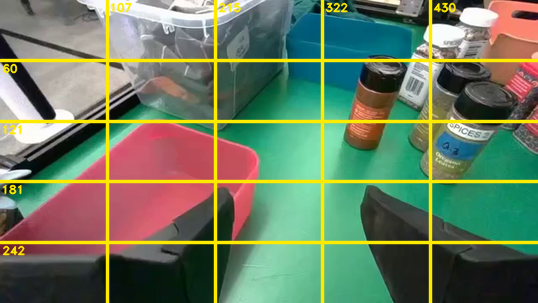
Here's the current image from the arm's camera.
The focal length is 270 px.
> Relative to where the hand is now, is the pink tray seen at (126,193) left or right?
Left.
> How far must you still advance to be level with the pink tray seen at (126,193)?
13.6 centimeters.
